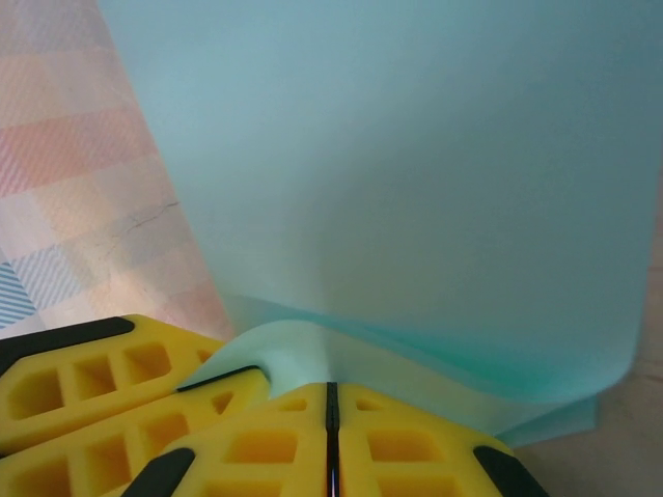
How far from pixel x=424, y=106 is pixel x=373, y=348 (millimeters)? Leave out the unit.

46

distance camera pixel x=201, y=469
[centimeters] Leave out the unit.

5.7

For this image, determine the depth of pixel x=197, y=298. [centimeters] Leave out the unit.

13.4

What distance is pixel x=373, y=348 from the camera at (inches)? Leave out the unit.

3.1

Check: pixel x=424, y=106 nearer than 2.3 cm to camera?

no

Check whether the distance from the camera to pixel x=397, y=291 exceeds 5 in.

no

